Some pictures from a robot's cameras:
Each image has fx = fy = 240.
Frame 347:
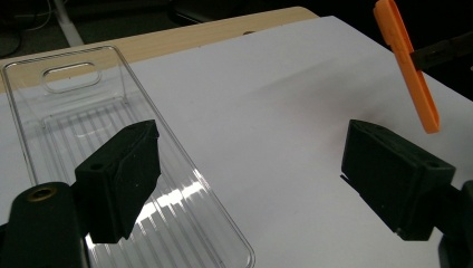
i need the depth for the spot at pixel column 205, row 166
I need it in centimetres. 27 cm
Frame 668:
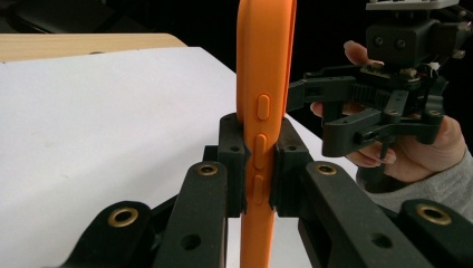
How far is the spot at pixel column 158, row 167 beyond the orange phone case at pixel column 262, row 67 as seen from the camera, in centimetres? 23 cm
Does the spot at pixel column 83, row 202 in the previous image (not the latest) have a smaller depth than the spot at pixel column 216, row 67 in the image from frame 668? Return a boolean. True
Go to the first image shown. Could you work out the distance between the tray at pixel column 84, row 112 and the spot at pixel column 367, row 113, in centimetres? 40 cm
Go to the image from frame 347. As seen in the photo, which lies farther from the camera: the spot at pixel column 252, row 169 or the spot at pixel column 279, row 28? The spot at pixel column 279, row 28
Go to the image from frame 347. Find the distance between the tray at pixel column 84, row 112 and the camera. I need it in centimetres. 28 cm
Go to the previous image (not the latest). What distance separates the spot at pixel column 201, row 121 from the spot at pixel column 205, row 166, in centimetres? 7 cm
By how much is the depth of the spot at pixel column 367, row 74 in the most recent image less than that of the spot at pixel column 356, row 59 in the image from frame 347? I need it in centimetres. 28 cm
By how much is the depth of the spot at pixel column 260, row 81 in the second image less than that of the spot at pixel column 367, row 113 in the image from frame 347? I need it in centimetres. 32 cm
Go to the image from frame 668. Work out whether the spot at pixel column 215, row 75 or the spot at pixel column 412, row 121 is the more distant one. The spot at pixel column 215, row 75
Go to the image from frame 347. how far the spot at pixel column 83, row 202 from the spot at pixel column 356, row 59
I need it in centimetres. 53 cm
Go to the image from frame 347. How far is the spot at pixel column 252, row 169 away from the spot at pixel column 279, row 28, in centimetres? 35 cm
